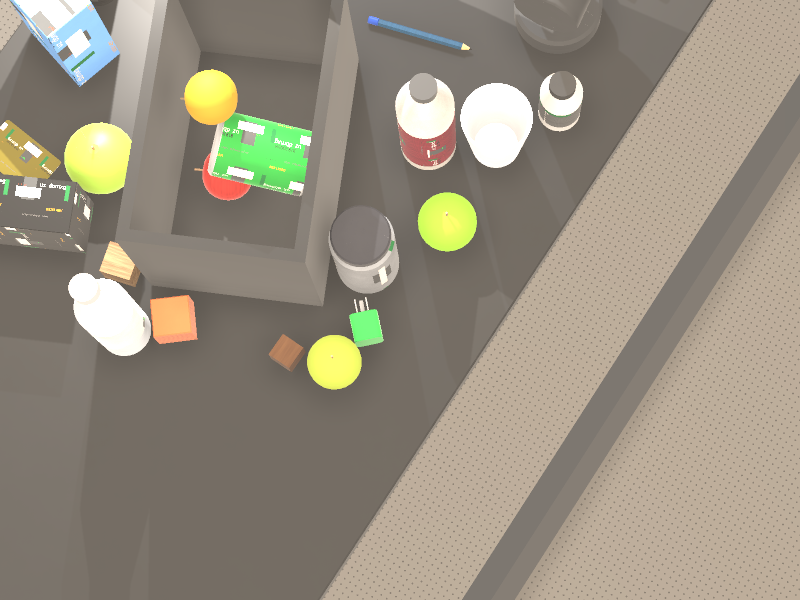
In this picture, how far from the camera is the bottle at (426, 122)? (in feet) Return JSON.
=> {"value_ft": 6.5}
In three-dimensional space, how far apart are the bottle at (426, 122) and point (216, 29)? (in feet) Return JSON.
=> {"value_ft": 0.9}
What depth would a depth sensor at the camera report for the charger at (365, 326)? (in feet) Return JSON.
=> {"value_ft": 6.8}
